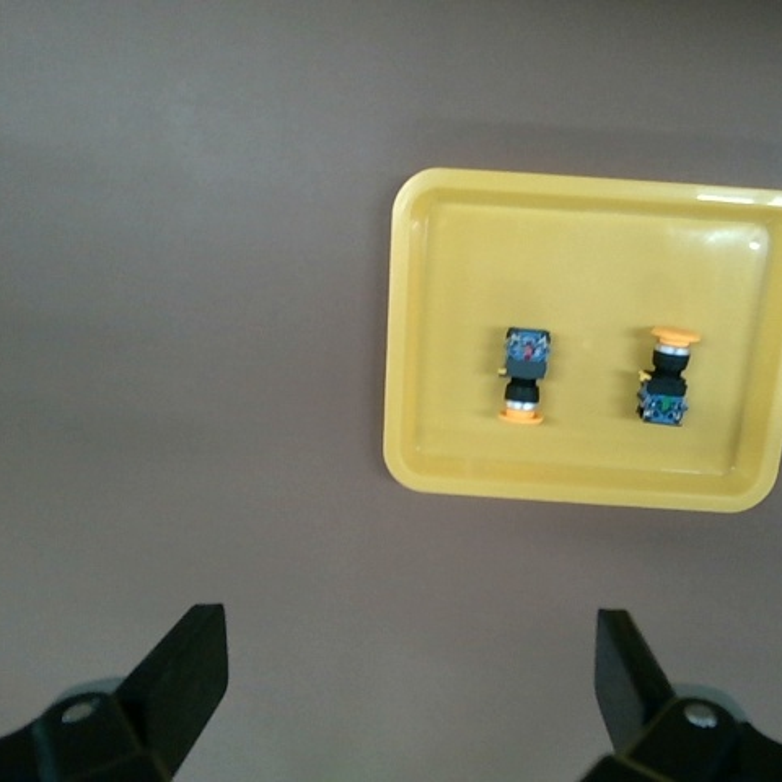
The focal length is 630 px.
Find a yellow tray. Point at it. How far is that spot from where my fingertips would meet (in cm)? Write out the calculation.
Where the fingertips would meet: pixel (417, 623), depth: about 16.4 cm
Yellow tray: pixel (597, 261), depth: about 52.2 cm
Forward = object depth - fingertip depth = 52.2 - 16.4 = 35.8 cm
Right of the fingertips: about 12.5 cm
Down from the fingertips: about -16.9 cm
Distance = sqrt(forward^2 + right^2 + down^2) = sqrt(35.8^2 + 12.5^2 + (-16.9)^2) = 41.5 cm
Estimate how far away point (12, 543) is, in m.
0.59
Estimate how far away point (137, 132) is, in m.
0.51
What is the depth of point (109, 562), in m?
0.59
